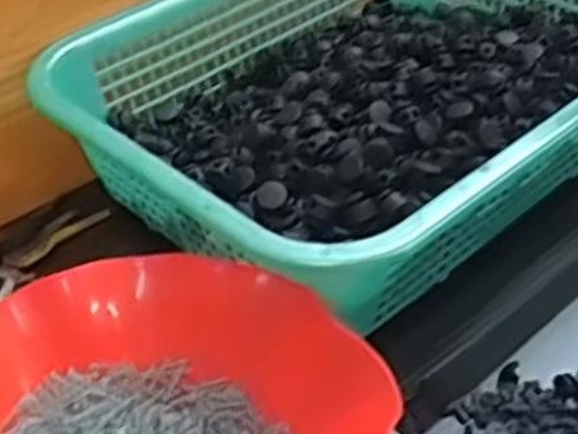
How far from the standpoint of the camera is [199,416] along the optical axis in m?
0.453

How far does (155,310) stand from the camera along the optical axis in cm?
47.1

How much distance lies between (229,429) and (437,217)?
14.5 cm

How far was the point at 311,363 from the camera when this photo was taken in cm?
43.3

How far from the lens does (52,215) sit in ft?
1.995

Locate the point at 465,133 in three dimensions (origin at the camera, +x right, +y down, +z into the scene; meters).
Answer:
(0.102, -0.049, 0.523)

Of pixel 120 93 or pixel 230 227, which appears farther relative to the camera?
pixel 120 93

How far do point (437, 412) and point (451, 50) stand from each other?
0.250m

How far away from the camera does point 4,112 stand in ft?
1.981

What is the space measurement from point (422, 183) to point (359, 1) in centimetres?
32.5

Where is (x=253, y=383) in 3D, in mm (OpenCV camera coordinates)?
(-18, 83, 455)

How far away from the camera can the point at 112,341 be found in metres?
0.475

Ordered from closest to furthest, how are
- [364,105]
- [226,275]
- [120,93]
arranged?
[226,275], [364,105], [120,93]

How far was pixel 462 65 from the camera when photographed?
0.593 metres

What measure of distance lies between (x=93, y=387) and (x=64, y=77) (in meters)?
0.213

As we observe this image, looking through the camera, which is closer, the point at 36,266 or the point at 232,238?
the point at 232,238

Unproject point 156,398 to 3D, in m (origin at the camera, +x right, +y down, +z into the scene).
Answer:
(-0.068, 0.093, 0.465)

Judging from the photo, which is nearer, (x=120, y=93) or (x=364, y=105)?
(x=364, y=105)

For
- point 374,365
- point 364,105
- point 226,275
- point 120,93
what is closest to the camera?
point 374,365

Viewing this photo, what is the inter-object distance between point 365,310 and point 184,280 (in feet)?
0.336

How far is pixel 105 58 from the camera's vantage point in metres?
0.616

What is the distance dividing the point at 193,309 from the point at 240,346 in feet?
0.105

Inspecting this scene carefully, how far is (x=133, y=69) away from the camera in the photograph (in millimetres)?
636
